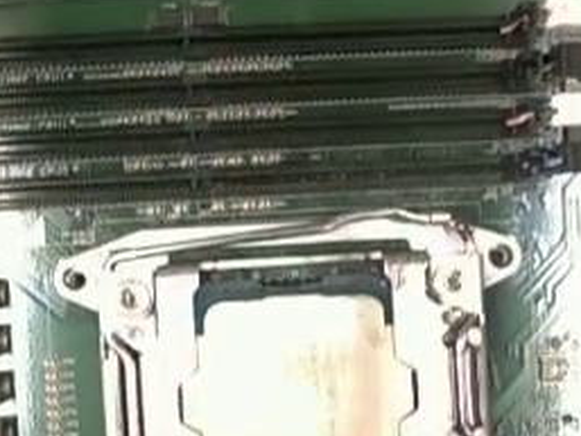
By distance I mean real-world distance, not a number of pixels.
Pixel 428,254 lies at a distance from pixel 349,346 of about 1.1 in.
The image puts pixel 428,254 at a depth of 7.8 in.
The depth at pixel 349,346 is 7.6 in.
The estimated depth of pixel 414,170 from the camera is 8.0 in.
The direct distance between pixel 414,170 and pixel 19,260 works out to 3.6 in.
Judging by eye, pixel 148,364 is 7.6 in from the camera.
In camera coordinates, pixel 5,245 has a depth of 7.8 in.
